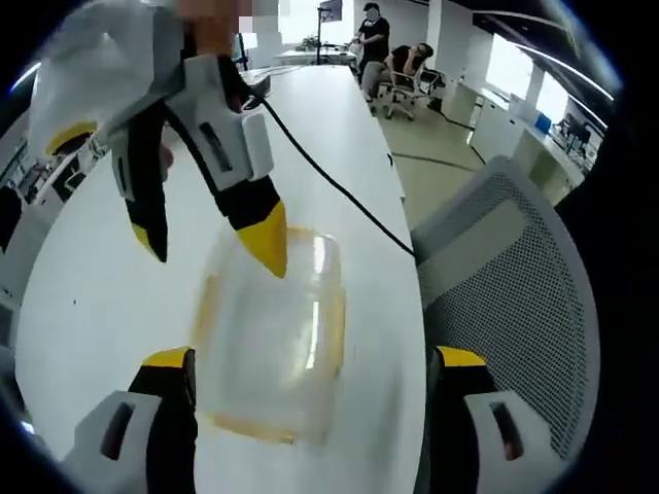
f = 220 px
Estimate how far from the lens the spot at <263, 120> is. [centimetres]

~8.2 cm

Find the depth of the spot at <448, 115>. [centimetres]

~256.6 cm

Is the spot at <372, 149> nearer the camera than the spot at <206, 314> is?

nope

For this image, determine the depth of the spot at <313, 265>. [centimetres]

~26.6 cm

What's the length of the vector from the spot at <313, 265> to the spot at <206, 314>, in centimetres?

~14.5 cm

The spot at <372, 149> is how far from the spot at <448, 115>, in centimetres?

~344.2 cm

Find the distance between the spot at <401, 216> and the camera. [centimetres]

~31.7 cm

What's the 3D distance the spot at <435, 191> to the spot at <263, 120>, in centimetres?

~183.2 cm

